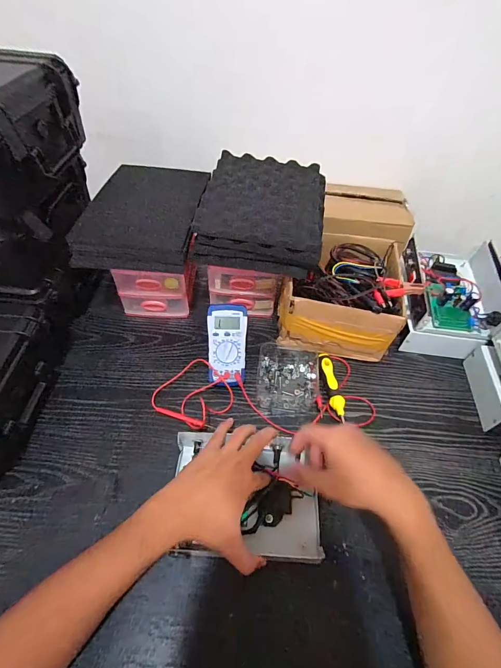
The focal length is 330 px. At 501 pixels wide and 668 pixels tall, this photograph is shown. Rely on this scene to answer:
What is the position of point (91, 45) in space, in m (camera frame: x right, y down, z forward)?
(-0.383, -0.698, 0.808)

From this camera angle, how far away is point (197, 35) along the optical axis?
0.905 m

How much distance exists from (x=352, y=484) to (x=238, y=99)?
1293 millimetres

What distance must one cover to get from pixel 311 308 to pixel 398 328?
146mm

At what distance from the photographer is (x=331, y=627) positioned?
40.7cm

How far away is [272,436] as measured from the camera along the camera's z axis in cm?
45.7

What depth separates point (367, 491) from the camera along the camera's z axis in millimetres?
358

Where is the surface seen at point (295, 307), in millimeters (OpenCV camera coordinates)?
(77, -45, 561)

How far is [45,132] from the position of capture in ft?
1.556

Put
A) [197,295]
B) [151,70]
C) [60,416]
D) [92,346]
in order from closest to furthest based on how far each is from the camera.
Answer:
[60,416], [92,346], [197,295], [151,70]

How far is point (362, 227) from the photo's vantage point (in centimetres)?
94.1

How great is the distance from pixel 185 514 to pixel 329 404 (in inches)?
11.83

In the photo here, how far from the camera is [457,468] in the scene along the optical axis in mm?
528

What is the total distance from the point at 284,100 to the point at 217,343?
107.9 cm

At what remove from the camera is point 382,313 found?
54.1 cm

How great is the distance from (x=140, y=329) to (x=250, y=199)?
32.8cm

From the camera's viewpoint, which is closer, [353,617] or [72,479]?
[353,617]

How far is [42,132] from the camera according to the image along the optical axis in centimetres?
47.0

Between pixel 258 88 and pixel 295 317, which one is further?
pixel 258 88

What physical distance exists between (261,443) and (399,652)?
287 millimetres

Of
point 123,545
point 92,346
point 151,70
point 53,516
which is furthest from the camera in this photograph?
point 151,70

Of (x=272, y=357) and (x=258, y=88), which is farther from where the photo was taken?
(x=258, y=88)

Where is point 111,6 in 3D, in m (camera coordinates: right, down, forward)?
(-0.319, -0.756, 0.770)
